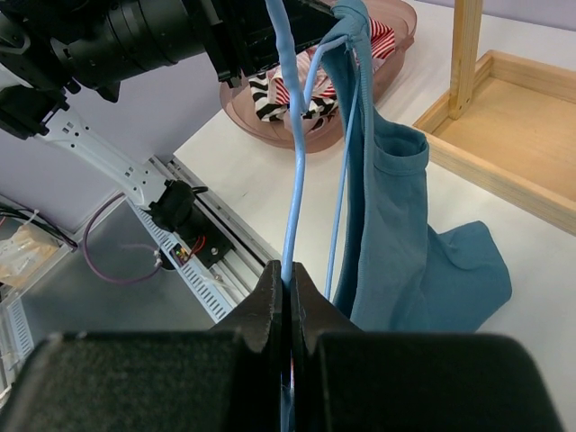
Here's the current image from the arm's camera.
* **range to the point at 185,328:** 640 mm
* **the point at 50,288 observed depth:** 821 mm
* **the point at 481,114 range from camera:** 647 mm
